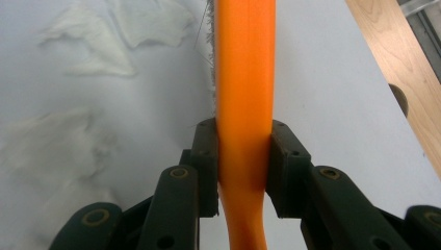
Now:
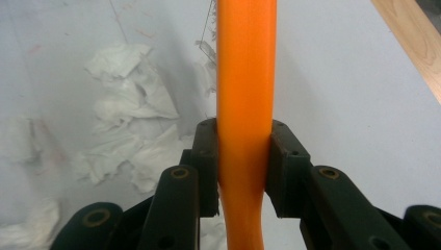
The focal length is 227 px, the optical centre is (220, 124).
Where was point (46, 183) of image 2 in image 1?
out of view
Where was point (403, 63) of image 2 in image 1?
[345, 23]
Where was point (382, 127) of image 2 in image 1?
[317, 107]
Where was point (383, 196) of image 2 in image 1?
hidden
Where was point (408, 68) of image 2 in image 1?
[350, 29]
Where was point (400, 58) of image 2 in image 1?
[343, 17]
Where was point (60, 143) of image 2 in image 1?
out of view
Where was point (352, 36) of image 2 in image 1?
out of view
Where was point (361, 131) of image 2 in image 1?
[292, 114]
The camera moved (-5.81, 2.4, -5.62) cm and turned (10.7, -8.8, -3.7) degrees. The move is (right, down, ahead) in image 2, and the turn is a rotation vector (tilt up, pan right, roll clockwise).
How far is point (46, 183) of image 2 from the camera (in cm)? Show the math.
Match in image 1: out of view, so can't triangulate
Estimated depth ≈ 18.4 cm
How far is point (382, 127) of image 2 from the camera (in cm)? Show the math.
Match in image 1: (317, 107)
Lens distortion: small
Corrected for the turn = (317, 107) rotated by (-10.7, 8.8, 3.7) degrees = (362, 158)
Parallax in y = 158 - 127 = 31 px
Pixels from centre = 158 - 124 = 34 px
Depth = (focal length * move down - pixels from centre * move ahead) / parallax = (227 * 2.4 - 34 * (-5.62)) / 31 = (544.8 - (-191.08)) / 31 = 735.88 / 31 = 23.7 cm
